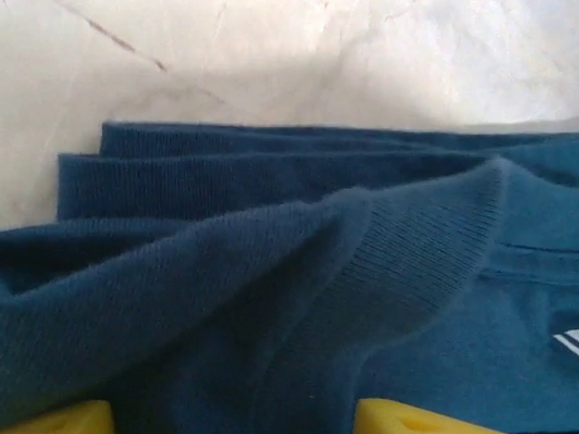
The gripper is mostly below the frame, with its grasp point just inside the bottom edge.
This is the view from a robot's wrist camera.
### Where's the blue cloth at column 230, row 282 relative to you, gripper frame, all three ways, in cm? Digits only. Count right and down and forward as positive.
0.0, -3.2, -0.1

